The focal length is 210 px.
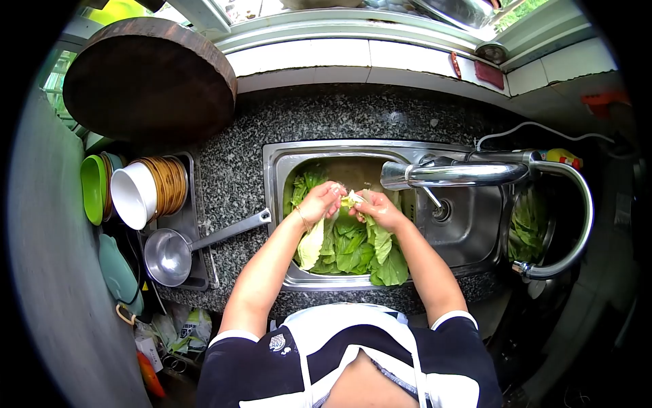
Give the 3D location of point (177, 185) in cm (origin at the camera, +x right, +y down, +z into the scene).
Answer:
(-36.2, -6.2, 39.8)

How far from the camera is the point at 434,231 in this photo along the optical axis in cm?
68.0

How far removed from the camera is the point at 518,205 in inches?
16.35

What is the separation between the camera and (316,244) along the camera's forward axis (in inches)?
16.18

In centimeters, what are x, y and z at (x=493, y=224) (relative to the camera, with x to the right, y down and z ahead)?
(52.9, 4.1, 52.5)

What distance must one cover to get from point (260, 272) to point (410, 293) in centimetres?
40.1

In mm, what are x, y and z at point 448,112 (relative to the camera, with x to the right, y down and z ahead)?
(299, -251, 426)

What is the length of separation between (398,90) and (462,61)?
0.162m

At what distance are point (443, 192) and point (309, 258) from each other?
2.115ft

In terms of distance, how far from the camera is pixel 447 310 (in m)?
0.323

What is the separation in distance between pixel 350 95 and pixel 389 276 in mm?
444

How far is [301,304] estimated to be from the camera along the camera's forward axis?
526mm

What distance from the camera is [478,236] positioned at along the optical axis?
58.4 cm

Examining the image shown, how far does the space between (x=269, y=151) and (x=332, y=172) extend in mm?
189

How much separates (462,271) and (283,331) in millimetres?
546

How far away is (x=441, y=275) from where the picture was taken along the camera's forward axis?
13.60 inches

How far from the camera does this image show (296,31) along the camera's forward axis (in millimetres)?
262

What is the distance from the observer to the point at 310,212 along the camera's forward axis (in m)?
0.411
